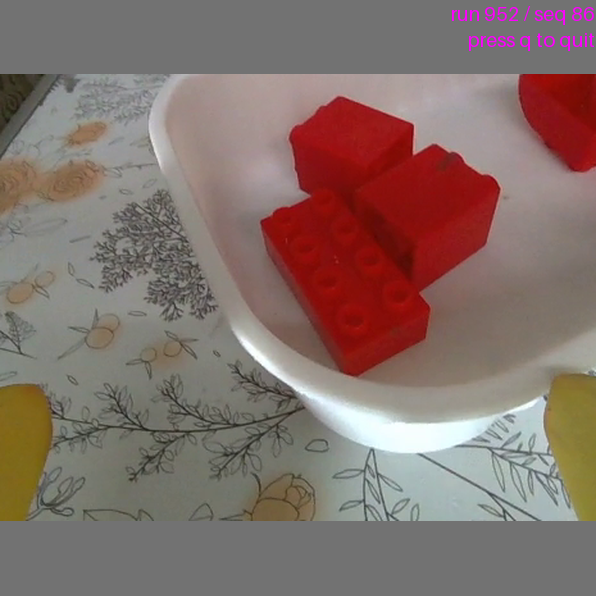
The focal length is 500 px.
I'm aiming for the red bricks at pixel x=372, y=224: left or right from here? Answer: Right!
